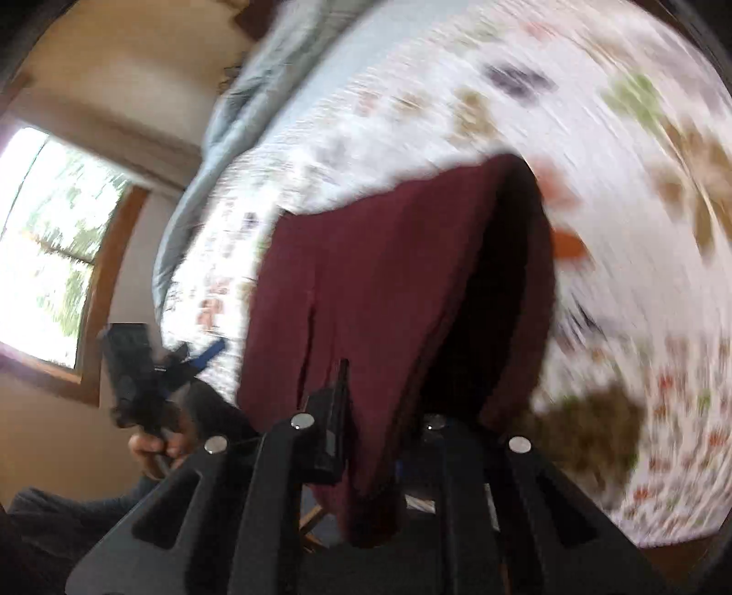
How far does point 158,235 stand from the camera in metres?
1.366

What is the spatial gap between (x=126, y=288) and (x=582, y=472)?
6.371ft

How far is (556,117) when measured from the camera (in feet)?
0.582

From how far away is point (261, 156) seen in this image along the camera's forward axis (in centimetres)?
77.5

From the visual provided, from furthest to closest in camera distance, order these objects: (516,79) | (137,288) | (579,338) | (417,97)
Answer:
(137,288), (417,97), (516,79), (579,338)

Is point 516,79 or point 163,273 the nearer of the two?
point 516,79

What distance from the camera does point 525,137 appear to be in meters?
0.199

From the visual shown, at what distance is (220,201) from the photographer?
0.891 meters

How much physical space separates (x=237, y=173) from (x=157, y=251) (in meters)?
0.991

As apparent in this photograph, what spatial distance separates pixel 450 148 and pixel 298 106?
0.738 m

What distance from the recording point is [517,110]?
0.687 feet

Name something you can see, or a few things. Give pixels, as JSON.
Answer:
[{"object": "window", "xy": [45, 247]}, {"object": "cloth", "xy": [388, 283]}]

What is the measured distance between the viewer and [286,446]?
6.6 centimetres

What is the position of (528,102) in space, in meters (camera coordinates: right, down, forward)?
(0.164, -0.204, 0.201)

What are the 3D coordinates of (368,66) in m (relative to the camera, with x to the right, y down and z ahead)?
(0.001, -0.564, 0.504)

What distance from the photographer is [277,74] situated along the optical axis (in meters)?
0.791

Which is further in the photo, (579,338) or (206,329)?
(206,329)

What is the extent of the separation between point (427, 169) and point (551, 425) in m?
0.269
